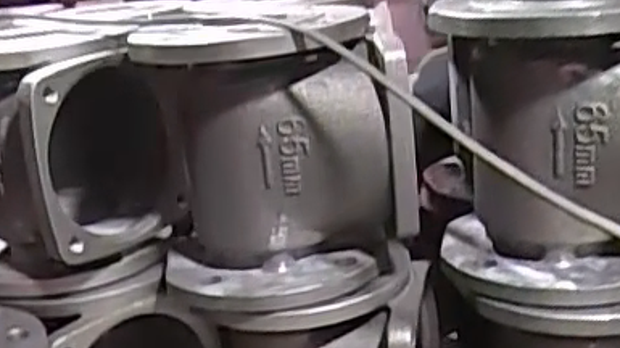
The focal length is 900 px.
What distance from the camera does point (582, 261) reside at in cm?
62.5

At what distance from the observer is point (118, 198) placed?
2.711 feet

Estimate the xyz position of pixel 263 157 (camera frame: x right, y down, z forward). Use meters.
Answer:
(-0.033, -0.012, 0.639)

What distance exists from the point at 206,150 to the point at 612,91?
278 mm

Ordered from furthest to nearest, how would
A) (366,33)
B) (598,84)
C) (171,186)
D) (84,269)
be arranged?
1. (171,186)
2. (84,269)
3. (366,33)
4. (598,84)

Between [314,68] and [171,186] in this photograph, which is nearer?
[314,68]

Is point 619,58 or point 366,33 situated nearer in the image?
point 619,58

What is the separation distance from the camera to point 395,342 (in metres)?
0.640

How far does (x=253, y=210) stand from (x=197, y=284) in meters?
0.069

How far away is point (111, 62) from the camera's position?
26.46 inches

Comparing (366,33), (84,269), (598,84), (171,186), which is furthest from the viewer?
(171,186)

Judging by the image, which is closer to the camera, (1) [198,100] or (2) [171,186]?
(1) [198,100]

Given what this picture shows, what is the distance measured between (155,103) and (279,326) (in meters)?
0.208

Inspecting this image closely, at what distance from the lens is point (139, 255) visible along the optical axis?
2.434 feet

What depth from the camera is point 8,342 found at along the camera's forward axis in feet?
2.122

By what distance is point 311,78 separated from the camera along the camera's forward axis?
624mm

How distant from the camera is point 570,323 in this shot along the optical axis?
593 millimetres

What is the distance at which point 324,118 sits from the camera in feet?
2.090

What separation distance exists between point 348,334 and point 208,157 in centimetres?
17.1

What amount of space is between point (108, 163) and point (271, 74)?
0.774ft

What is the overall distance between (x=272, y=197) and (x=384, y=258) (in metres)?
0.107

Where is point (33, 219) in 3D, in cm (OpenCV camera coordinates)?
(-21.6, 3.6, 70.4)

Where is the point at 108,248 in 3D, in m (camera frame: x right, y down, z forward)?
(-0.158, 0.059, 0.708)
